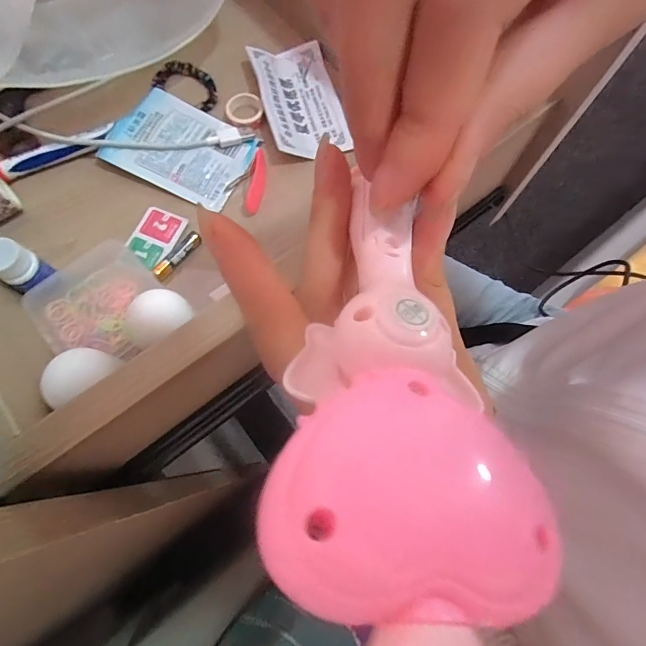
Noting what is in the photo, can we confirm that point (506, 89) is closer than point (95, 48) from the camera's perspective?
Yes

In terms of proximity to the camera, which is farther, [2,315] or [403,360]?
[2,315]

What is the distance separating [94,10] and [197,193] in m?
0.15

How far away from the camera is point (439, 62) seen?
0.08 meters

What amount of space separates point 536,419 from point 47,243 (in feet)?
1.16

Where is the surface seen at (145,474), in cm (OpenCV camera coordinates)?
(-10.9, 9.2, 24.3)

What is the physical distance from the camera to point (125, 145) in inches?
12.17

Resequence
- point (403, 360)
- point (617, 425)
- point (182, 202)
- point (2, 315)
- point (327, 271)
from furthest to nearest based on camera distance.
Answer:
1. point (182, 202)
2. point (2, 315)
3. point (617, 425)
4. point (327, 271)
5. point (403, 360)

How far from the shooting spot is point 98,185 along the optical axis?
1.030 ft

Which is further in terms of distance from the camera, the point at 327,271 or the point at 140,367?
the point at 140,367

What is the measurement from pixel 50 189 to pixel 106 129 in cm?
6.4

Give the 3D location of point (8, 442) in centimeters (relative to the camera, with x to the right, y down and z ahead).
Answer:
(-13.1, 4.9, 16.5)

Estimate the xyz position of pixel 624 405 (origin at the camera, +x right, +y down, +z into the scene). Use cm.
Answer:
(13.6, 3.7, 18.0)

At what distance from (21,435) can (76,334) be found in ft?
0.37

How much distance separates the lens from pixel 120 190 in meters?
0.31

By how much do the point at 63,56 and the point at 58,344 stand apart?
19.8 centimetres

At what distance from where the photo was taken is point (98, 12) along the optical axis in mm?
291

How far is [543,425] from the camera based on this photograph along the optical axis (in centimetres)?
21.2

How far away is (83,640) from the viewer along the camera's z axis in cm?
57.0

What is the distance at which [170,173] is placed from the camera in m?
0.31

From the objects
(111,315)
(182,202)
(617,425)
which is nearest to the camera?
(617,425)

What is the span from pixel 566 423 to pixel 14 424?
0.838 feet

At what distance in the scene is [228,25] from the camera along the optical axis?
14.03 inches
